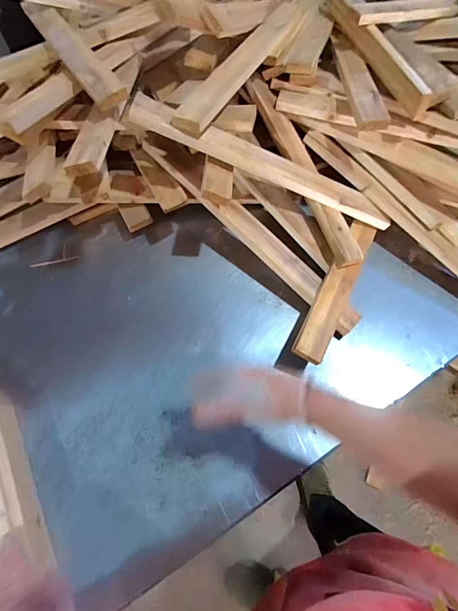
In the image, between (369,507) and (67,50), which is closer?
(67,50)

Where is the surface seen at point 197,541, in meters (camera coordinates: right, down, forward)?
(-0.047, 0.350, 0.542)

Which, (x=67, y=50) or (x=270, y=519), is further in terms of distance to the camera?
(x=270, y=519)

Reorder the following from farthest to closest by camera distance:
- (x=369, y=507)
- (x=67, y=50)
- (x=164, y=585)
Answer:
1. (x=369, y=507)
2. (x=164, y=585)
3. (x=67, y=50)

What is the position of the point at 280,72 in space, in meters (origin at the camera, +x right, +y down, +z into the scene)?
(0.106, -0.477, 0.747)

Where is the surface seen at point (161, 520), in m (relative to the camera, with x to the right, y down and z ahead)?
(-0.102, 0.327, 0.555)

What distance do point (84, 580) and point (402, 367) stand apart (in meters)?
0.605

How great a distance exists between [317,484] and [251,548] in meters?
0.290

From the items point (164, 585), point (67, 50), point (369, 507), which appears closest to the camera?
point (67, 50)

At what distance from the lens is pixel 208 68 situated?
0.667m

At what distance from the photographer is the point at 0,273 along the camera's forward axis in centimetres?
74.3

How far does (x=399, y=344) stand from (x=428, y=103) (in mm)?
444

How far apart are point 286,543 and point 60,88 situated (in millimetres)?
1347

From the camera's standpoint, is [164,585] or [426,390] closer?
[164,585]

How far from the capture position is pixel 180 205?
2.246ft

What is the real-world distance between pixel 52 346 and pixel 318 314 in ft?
1.587

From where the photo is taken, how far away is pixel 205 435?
0.605 meters

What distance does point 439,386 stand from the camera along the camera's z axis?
1.396 meters

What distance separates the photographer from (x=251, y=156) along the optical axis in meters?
0.645

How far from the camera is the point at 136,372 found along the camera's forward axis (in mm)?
658

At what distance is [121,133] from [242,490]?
71.3 centimetres

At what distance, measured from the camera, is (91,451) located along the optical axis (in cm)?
60.0

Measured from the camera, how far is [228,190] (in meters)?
0.611
